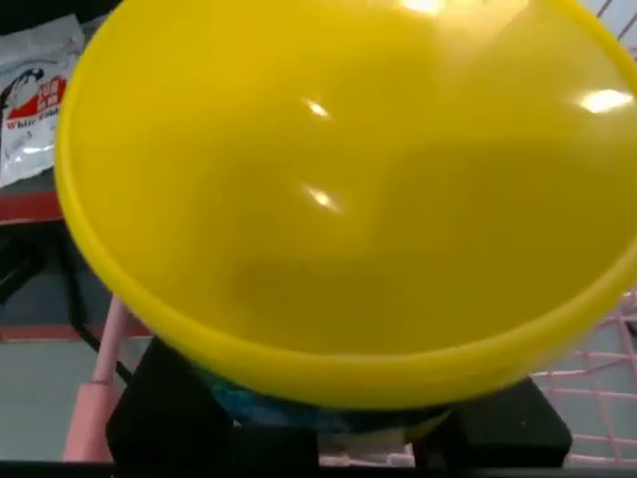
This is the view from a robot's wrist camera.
Query: Give me the depth of point (39,276). Measure in inches. Tell me briefly.
Result: 36.4 in from the camera.
Query: What is the depth value of point (15,82)? Measure in inches. Tell me briefly.
Result: 21.2 in.
Query: Compared with point (16,29), is point (47,243) farther from the camera?
Result: yes
Query: Can you see whether point (5,185) or point (1,409) is farther from the camera? Tell me briefly.
Result: That would be point (1,409).
Query: Find the distance between point (617,383) and the camera. Measure in inches. Tell me briefly.
Result: It's about 30.2 in away.
Query: Now find how far point (617,383) is from point (1,409). Measure in inches. Tell me briefly.
Result: 46.9 in or so.
